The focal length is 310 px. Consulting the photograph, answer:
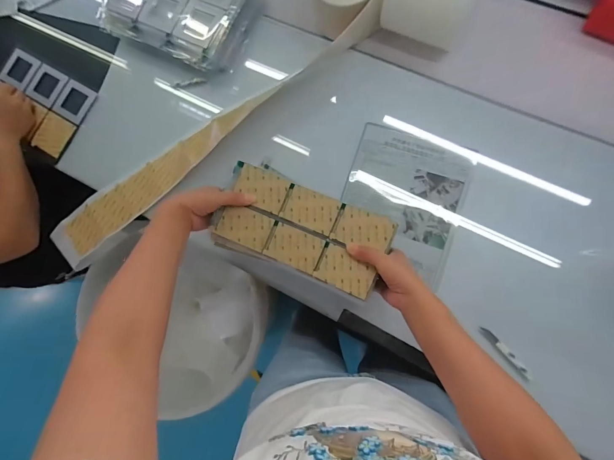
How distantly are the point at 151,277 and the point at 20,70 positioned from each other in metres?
0.721

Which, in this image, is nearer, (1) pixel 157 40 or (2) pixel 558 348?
(1) pixel 157 40

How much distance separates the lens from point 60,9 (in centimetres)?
75.2

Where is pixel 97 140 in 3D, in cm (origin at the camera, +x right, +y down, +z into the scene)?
(-49.0, -21.1, 72.3)

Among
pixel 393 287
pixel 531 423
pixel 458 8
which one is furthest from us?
pixel 458 8

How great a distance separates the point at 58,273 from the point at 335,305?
80.3 cm

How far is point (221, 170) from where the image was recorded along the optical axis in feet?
2.045

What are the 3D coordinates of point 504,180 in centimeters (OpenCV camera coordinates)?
(84.7, -21.4, 132.2)

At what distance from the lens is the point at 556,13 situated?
604 millimetres

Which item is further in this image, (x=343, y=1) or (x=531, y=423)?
(x=343, y=1)

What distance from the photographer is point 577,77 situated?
634 mm

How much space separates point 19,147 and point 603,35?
1199 millimetres

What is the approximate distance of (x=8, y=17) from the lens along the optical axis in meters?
0.748

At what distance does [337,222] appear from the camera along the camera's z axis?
504mm

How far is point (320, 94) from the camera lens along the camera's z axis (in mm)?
677

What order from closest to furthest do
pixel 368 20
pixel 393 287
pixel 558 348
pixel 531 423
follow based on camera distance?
pixel 531 423
pixel 393 287
pixel 368 20
pixel 558 348

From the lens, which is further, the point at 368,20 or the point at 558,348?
the point at 558,348

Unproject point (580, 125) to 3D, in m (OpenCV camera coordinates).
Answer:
(0.588, -0.224, 0.663)

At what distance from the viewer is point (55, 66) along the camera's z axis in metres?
0.707

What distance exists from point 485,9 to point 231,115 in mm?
585

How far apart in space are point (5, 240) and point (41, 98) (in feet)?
1.077

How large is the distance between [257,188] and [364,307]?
0.284m

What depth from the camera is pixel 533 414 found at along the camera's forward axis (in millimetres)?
320
